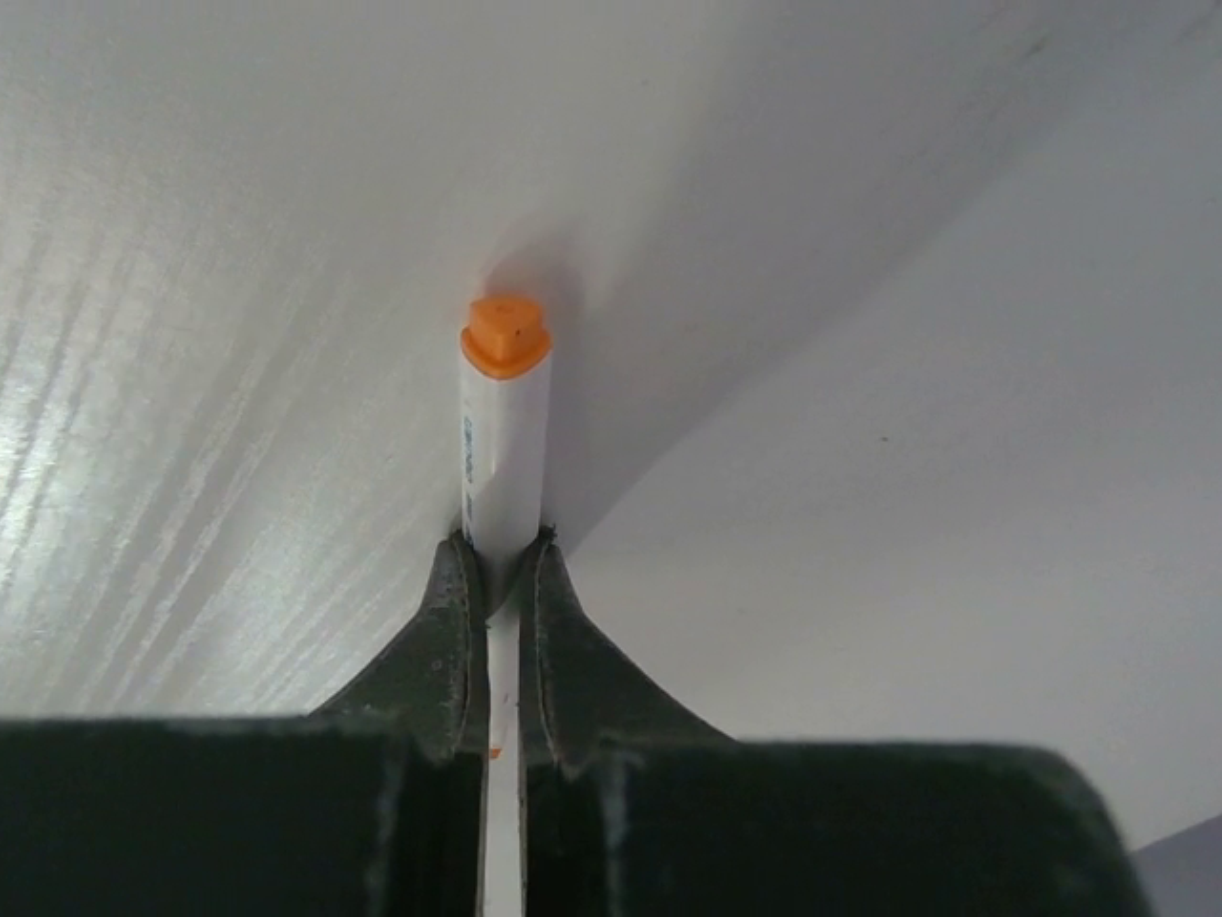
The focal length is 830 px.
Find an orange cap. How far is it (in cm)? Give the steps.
Pixel: (505, 335)
Edges: (461, 338), (550, 338)
Span in the image = 550 - 461 = 89 px
True span ≈ 1.3 cm
Depth = focal length × true span / span in the image = 830 × 1.3 / 89 = 12.1 cm
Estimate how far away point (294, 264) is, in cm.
11.3
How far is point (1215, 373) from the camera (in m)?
0.131
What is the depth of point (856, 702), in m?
0.188
